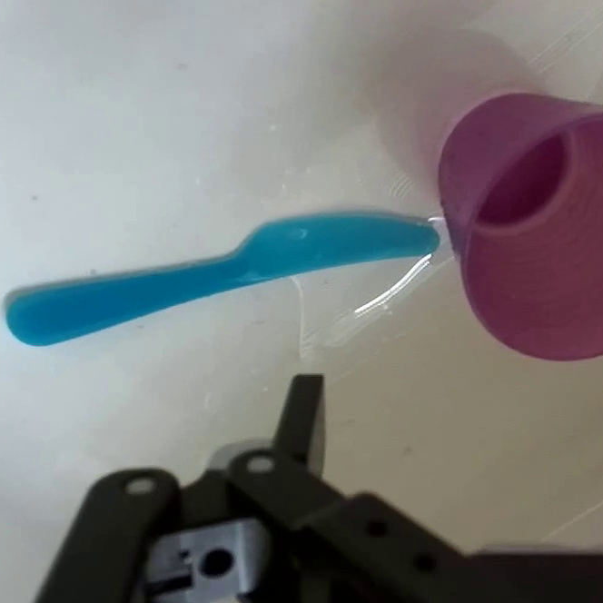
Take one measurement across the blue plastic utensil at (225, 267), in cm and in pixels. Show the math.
True span: about 16.7 cm
Edges: (6, 320), (417, 222)
Apparent span = sqrt((417 - 6)^2 + (320 - 222)^2) = 423 px
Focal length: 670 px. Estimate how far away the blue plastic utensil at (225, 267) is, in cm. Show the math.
Depth = focal length * true span / apparent span = 670 * 16.7 / 423 = 26.5 cm
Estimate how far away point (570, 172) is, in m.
0.260
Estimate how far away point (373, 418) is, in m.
0.318
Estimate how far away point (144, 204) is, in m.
0.251
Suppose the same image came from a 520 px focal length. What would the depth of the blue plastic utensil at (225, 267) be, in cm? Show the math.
Depth = focal length * true span / apparent span = 520 * 16.7 / 423 = 20.5 cm
